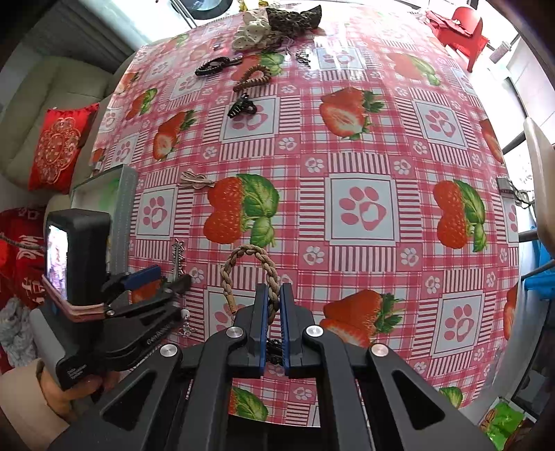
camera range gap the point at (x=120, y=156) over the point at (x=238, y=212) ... 3.0 inches.
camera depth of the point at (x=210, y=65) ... 10.6 inches.
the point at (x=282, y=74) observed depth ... 9.6 inches.
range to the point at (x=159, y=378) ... 1.8 inches.
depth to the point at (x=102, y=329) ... 4.0 inches.
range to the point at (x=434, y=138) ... 7.2 inches.
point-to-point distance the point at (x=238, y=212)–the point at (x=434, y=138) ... 10.0 inches.
